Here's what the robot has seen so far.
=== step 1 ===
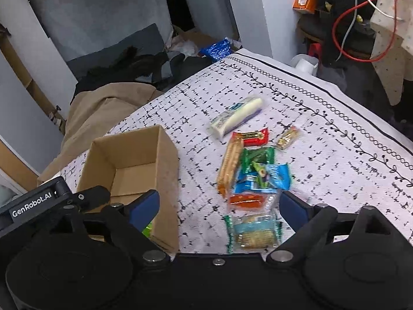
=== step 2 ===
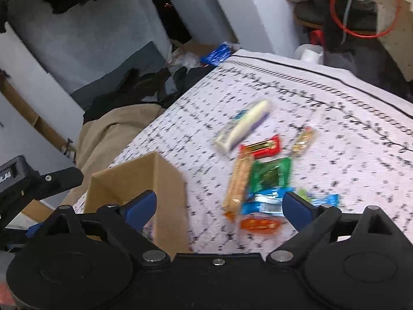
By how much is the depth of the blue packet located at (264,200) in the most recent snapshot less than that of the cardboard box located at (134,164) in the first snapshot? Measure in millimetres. 162 mm.
